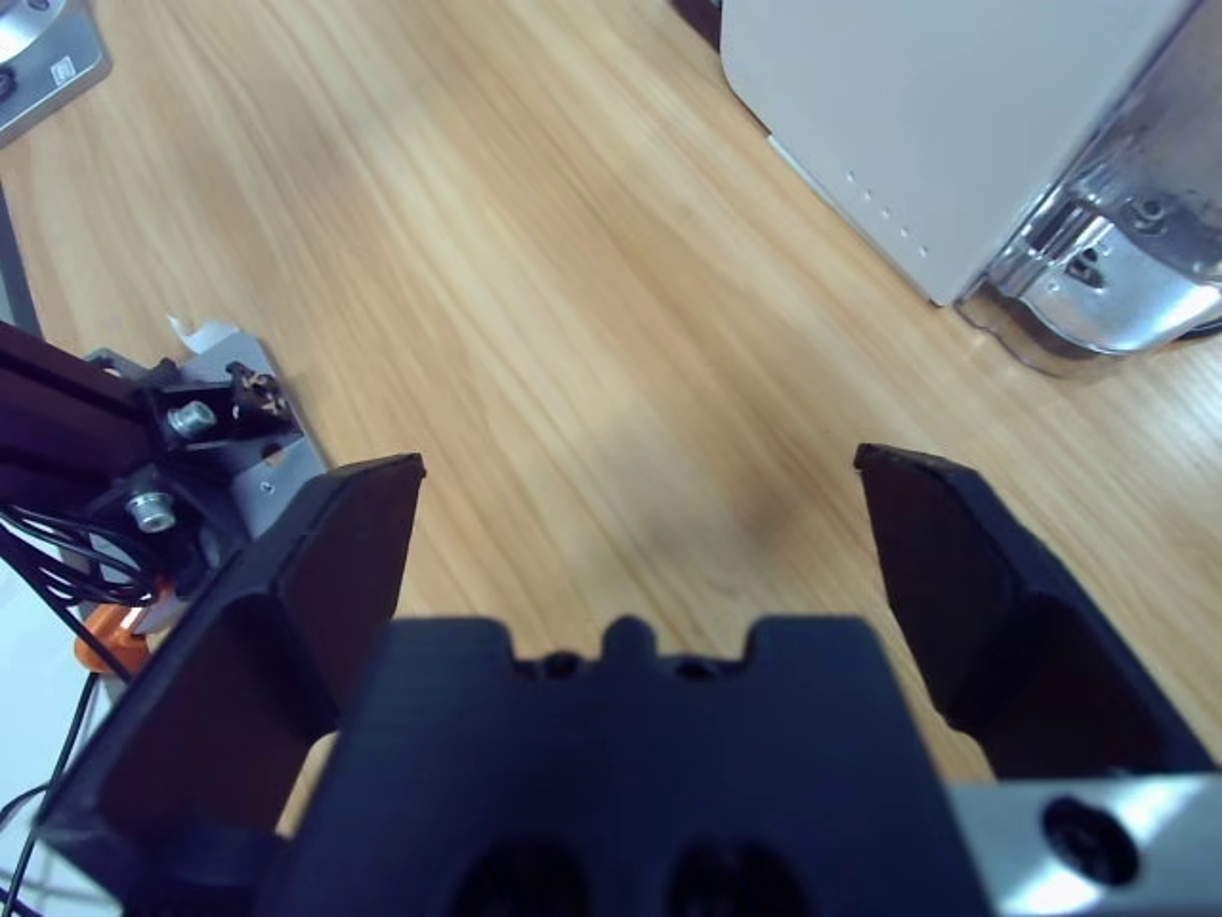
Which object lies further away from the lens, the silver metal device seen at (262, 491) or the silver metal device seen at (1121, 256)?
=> The silver metal device seen at (262, 491).
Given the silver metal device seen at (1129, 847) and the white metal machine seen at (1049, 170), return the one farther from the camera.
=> The white metal machine.
